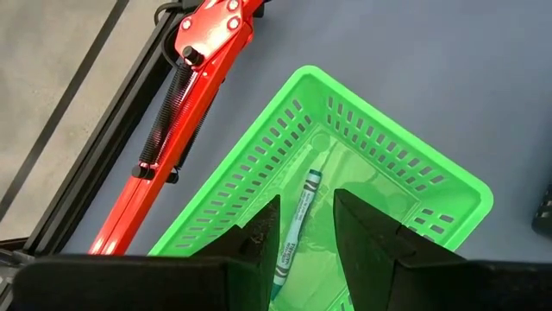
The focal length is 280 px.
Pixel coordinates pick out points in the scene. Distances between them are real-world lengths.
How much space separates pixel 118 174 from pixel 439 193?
24.9 cm

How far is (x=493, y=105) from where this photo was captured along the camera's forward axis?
177mm

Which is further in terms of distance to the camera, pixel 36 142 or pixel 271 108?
pixel 36 142

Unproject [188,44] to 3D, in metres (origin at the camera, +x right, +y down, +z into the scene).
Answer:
(-0.059, -0.075, 0.183)

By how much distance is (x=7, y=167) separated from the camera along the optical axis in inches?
48.64

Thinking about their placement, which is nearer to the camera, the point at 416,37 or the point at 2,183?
the point at 416,37

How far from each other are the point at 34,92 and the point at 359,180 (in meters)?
1.603

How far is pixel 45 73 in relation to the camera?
4.113ft

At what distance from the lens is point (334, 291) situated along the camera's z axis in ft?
0.607

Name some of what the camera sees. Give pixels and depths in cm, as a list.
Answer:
- green basket (405,164): 15.5 cm

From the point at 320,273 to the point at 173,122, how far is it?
14.0cm

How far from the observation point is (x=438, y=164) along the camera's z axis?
0.427ft

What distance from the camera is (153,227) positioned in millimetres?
232

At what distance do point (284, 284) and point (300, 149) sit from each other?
0.095 m

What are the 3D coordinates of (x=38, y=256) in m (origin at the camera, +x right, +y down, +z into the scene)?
(-0.208, 0.084, 0.239)

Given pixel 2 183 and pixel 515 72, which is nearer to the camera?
pixel 515 72

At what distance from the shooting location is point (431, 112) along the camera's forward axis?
7.35 inches

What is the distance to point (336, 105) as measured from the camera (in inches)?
6.26
